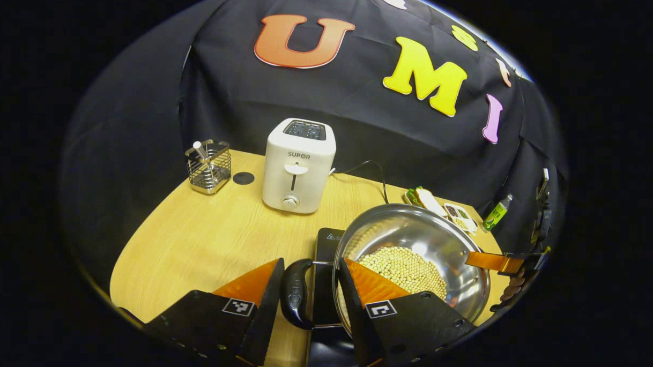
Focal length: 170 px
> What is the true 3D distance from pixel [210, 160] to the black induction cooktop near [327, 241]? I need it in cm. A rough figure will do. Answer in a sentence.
It comes to 26 cm.
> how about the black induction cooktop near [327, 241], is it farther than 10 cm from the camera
yes
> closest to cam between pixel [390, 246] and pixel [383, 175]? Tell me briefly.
pixel [390, 246]
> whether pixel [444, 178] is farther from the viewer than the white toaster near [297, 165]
yes
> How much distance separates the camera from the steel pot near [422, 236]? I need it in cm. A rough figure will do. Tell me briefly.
24 cm or so.
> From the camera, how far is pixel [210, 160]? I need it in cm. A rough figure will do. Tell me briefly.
Roughly 26 cm from the viewpoint.
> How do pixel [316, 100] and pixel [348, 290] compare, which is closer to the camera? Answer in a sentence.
Pixel [348, 290] sits closer.
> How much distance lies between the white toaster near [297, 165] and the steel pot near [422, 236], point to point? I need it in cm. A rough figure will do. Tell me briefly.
Looks like 24 cm.
